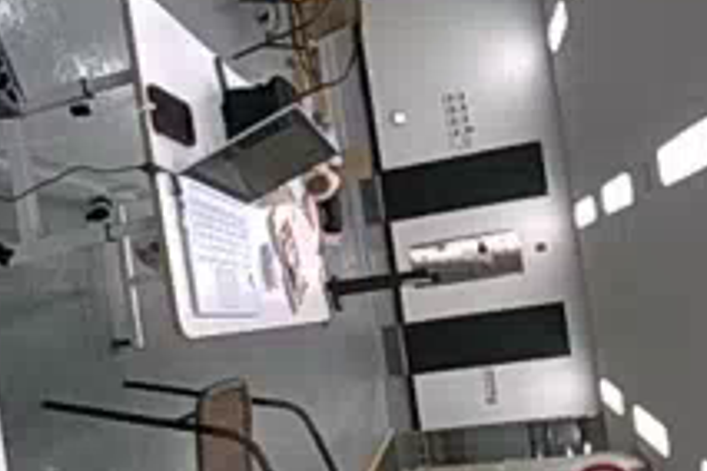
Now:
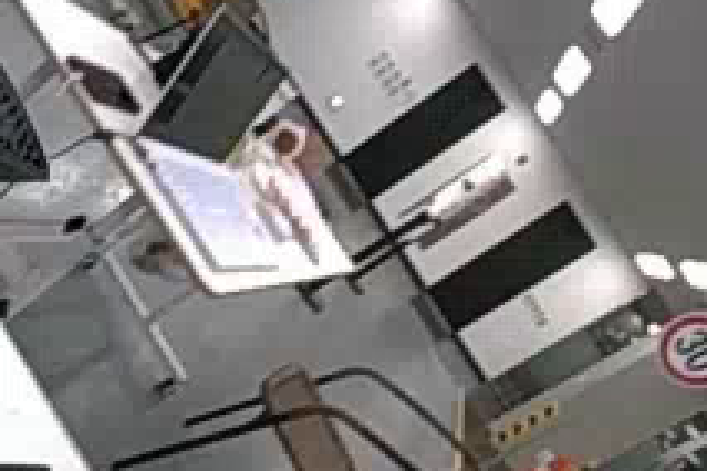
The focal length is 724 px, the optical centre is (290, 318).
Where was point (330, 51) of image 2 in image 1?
[413, 71]
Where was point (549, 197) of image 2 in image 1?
[549, 291]
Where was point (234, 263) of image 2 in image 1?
[214, 310]
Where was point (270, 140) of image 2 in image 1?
[304, 181]
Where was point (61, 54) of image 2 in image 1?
[145, 79]
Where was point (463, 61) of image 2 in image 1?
[529, 134]
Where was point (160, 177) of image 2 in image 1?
[184, 216]
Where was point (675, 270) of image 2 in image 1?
[626, 409]
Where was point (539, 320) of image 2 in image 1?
[489, 397]
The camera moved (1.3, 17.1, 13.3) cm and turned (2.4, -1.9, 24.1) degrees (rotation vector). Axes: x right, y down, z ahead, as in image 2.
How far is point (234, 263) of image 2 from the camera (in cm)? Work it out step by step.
In image 1: (214, 310)
Lens distortion: small
Corrected for the turn = (214, 310) rotated by (-2.4, 1.9, -24.1) degrees = (247, 366)
Shift in y = 366 - 263 = 103 px
Pixels from centre = 366 - 318 = 48 px
Depth = (focal length × move down - pixels from centre × move ahead) / shift = (724 × 17.1 - 48 × 13.3) / 103 = (12380.4 - 638.4) / 103 = 11742 / 103 = 114.0 cm
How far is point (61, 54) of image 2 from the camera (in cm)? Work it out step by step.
In image 1: (145, 79)
Lens distortion: small
Corrected for the turn = (145, 79) rotated by (-2.4, 1.9, -24.1) degrees = (94, 186)
Shift in y = 186 - 54 = 132 px
Pixels from centre = 186 - 318 = -132 px
Depth = (focal length × move down - pixels from centre × move ahead) / shift = (724 × 17.1 - (-132) × 13.3) / 132 = (12380.4 - (-1755.6)) / 132 = 14136 / 132 = 107.1 cm
